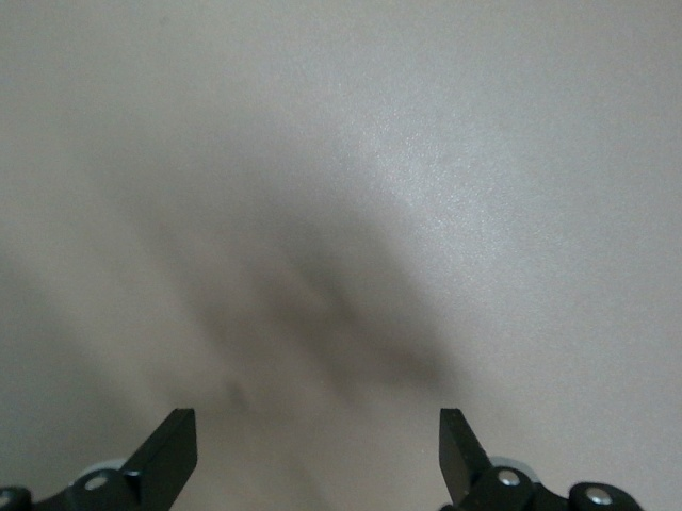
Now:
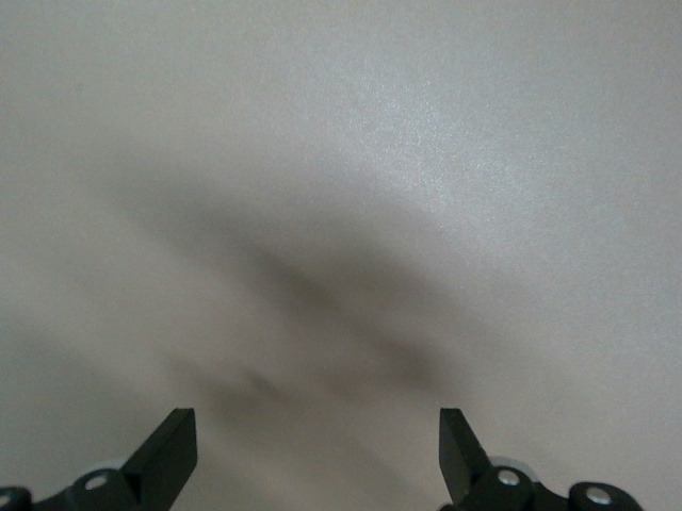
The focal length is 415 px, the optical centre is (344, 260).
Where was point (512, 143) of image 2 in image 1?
[578, 219]
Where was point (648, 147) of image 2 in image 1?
out of view
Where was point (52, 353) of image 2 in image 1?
[39, 282]
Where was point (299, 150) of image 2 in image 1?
[369, 158]
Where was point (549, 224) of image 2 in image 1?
[588, 309]
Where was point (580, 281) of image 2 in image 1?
[599, 374]
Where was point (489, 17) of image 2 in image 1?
[596, 92]
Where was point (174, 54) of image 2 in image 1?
[274, 21]
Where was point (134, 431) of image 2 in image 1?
[100, 390]
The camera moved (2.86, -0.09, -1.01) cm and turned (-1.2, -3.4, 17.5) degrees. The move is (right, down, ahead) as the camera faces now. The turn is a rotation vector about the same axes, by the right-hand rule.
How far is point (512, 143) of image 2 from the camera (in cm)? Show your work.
Match in image 1: (578, 219)
Lens distortion: small
With the camera's turn undone = (578, 219) rotated by (1.2, 3.4, -17.5) degrees = (587, 134)
Shift in x = 587 − 512 = 75 px
Pixels from centre = 587 − 344 = 243 px
Depth = (focal length × move right − pixels from centre × move ahead) ÷ shift = (415 × 2.86 − 243 × (-1.01)) ÷ 75 = (1186.9 − (-245.43)) ÷ 75 = 1432.33 ÷ 75 = 19.1 cm
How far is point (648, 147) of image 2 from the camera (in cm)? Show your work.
Match in image 1: out of view, so can't triangulate
Depth ≈ 18.5 cm
